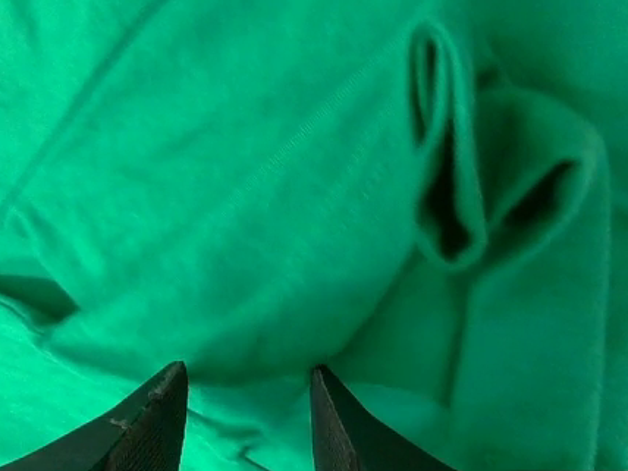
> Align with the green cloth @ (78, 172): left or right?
Left
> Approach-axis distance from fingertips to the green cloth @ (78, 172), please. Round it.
6 centimeters
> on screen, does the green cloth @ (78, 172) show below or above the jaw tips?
Above
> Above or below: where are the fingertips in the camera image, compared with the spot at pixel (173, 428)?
Above
